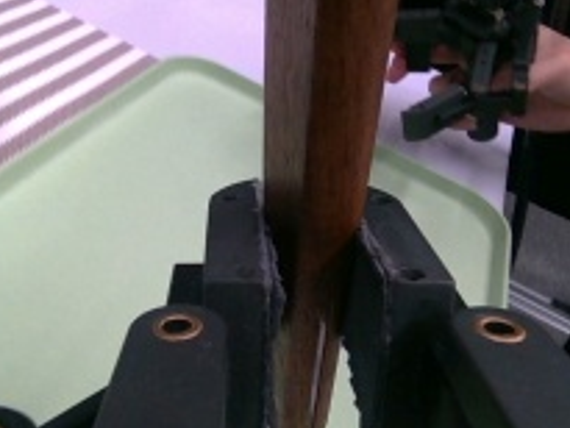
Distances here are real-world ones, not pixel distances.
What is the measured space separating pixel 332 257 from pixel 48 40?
396mm

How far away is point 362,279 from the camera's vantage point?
0.286 feet

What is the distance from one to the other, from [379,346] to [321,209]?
2.0 cm

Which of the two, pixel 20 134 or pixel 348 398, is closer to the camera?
pixel 348 398

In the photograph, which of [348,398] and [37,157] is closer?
[348,398]

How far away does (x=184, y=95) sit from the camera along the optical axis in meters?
0.42

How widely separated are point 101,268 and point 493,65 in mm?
260

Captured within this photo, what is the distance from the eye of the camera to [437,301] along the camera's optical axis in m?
0.08

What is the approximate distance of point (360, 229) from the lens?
0.09 m

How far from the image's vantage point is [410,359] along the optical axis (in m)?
0.08

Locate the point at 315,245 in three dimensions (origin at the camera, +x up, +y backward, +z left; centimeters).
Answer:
(-0.5, -8.9, -0.4)

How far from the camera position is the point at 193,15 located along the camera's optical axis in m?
0.53

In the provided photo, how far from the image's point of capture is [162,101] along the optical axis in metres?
0.41

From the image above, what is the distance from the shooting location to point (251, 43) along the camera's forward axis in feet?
1.71

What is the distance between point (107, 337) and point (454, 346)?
0.21 metres

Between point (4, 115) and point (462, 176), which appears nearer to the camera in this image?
point (4, 115)

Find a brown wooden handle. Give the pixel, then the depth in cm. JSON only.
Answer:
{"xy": [332, 56], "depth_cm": 7.2}

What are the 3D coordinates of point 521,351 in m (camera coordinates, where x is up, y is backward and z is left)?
(-0.015, -0.069, -0.026)
